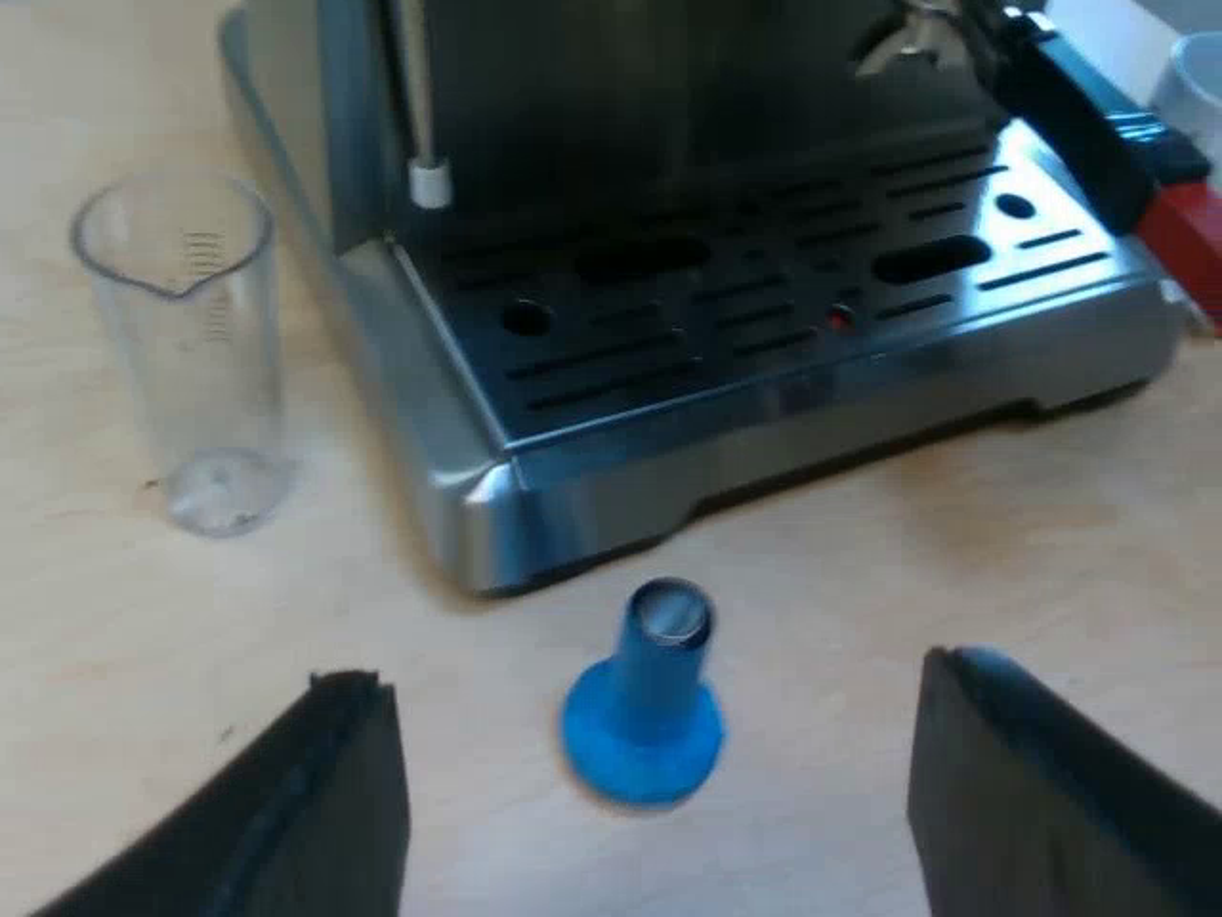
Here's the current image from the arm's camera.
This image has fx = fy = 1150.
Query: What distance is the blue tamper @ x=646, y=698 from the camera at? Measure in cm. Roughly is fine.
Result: 32
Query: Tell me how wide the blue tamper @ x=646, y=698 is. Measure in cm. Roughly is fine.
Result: 5
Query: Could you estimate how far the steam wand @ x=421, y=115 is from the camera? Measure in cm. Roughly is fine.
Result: 38
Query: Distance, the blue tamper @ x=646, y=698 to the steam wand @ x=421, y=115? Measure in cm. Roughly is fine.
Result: 20
